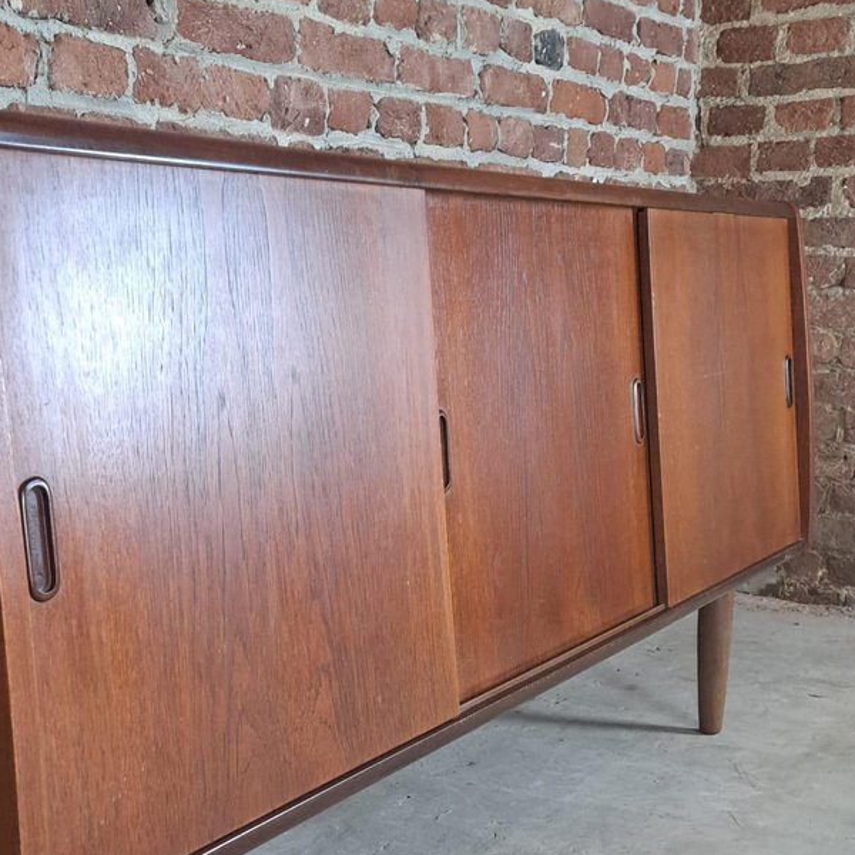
Figure out whether the wooden sliding door panel at (214, 495) or the spot at pixel (604, 268) is nearer the camera. Reply in plain English.
Weighing the spot at pixel (604, 268) against the wooden sliding door panel at (214, 495) for camera distance, the nearer is the wooden sliding door panel at (214, 495).

How far is the spot at pixel (324, 723) from me, looking through this camera (feet)? Reply in plain English.
Seen from the camera, the spot at pixel (324, 723) lies at a depth of 5.3 feet.

Does the spot at pixel (389, 629) fall at a range of less than 9 feet from the camera?
yes

Based on this photo, what's the distance between the spot at pixel (604, 268) and the wooden sliding door panel at (214, 495) (feet)? Reply in plain English.
Between the spot at pixel (604, 268) and the wooden sliding door panel at (214, 495), the distance is 2.2 feet.

Where along the depth axis is the spot at pixel (423, 848), counting from the camera (feet)? Reply in plain English.
The spot at pixel (423, 848) appears at a camera distance of 7.0 feet.

In three-dimensional space, how far apart are the spot at pixel (423, 848) and the spot at pixel (389, 629) (feet)? Reply in plain English.
The distance of the spot at pixel (423, 848) from the spot at pixel (389, 629) is about 1.7 feet.

